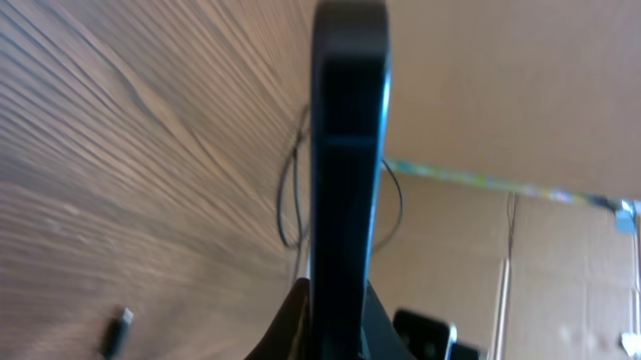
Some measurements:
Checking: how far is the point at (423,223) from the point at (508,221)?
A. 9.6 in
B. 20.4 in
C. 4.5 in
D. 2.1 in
A
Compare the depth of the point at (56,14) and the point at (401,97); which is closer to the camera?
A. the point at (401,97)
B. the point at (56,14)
B
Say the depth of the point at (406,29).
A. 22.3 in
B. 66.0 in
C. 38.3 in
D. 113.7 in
A
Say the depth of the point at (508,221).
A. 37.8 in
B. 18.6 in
A
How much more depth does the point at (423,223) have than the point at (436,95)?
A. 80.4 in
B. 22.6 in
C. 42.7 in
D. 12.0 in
D
